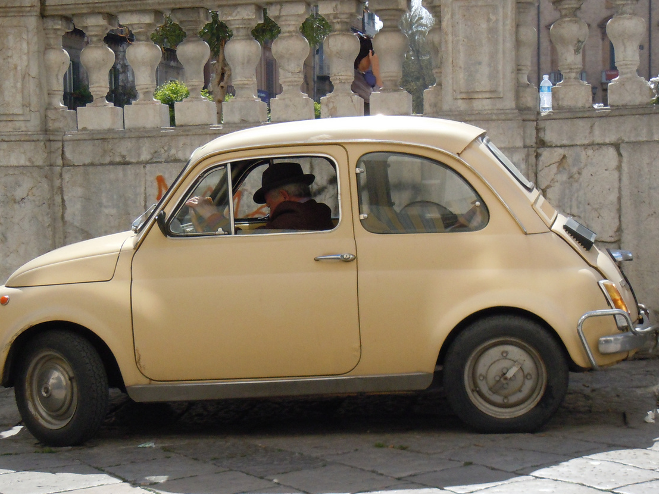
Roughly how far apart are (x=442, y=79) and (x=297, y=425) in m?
3.06

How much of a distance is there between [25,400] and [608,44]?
5406 cm

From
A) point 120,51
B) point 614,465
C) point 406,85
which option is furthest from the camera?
point 406,85

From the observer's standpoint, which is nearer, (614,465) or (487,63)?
(614,465)

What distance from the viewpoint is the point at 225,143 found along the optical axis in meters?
6.03

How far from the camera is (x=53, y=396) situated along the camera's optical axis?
5990 millimetres

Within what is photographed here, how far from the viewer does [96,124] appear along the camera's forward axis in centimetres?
850

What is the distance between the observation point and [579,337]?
556cm

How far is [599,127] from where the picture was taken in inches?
300

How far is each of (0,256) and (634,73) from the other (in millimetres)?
5298

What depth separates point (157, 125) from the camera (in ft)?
27.5

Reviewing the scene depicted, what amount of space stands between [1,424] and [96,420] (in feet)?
4.21

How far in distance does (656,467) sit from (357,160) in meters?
2.33

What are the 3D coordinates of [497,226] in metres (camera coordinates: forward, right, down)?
(5.77, 0.96, -0.12)

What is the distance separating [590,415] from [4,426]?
153 inches

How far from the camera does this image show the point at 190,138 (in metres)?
8.22

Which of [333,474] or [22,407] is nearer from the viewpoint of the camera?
[333,474]

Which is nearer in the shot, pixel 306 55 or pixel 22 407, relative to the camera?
pixel 22 407

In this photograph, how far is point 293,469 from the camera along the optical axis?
203 inches

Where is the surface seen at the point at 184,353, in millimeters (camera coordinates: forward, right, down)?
(5851, -842, 622)

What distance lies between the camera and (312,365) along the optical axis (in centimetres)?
578

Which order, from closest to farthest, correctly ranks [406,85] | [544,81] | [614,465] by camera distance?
1. [614,465]
2. [544,81]
3. [406,85]

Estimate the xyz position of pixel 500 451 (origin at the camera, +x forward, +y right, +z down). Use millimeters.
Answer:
(5320, 903, 1081)
